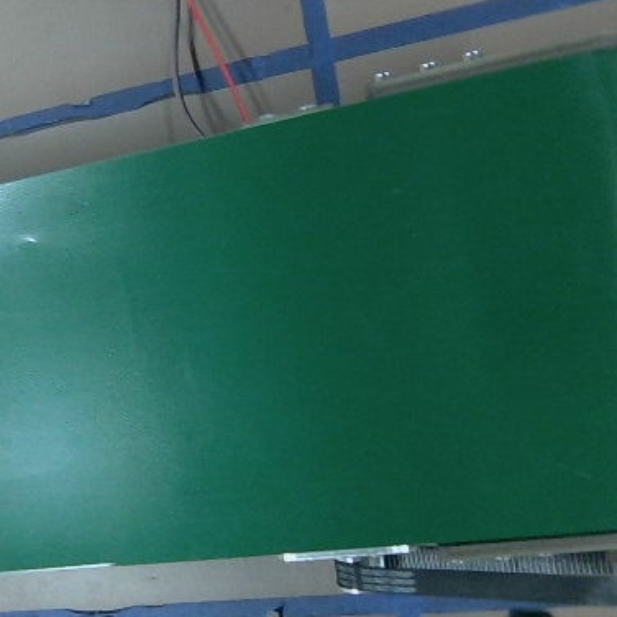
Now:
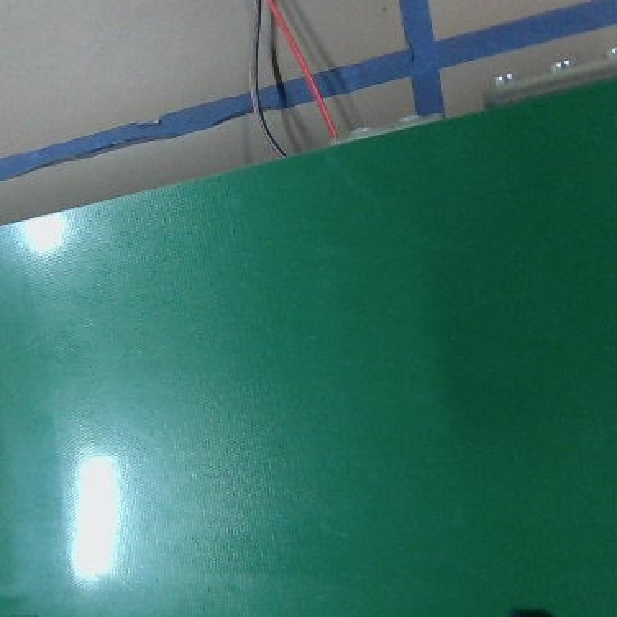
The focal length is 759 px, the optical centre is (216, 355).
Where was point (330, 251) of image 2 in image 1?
[242, 220]
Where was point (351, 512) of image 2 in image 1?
[263, 438]
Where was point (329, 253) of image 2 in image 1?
[241, 221]
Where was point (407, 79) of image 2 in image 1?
[308, 70]
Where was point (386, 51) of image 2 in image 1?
[290, 45]
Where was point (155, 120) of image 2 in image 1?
[86, 101]
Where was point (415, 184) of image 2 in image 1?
[311, 163]
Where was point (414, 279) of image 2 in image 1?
[311, 243]
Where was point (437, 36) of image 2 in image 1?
[332, 34]
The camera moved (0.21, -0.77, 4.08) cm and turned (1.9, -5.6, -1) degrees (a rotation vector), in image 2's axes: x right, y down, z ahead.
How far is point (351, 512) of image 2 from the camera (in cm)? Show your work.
Match in image 1: (263, 438)
Lens distortion: small
Without the rotation = (263, 438) rotated by (-1.9, 5.6, 1) degrees = (337, 466)
Parallax in y = 466 − 512 = -46 px
Pixels from centre = 466 − 355 = 111 px
Depth = (focal length × move down − pixels from centre × move ahead) / parallax = (759 × (-0.77) − 111 × 4.08) / (-46) = (-584.43 − 452.88) / (-46) = -1037.31 / (-46) = 22.6 cm
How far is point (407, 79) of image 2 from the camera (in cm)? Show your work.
Match in image 1: (308, 70)
Lens distortion: small
Without the rotation = (308, 70) rotated by (-1.9, 5.6, 1) degrees = (388, 96)
Parallax in x = 388 − 407 = -19 px
Pixels from centre = 388 − 216 = 172 px
Depth = (focal length × move right − pixels from centre × move ahead) / parallax = (759 × 0.21 − 172 × 4.08) / (-19) = (159.39 − 701.76) / (-19) = -542.37 / (-19) = 28.5 cm
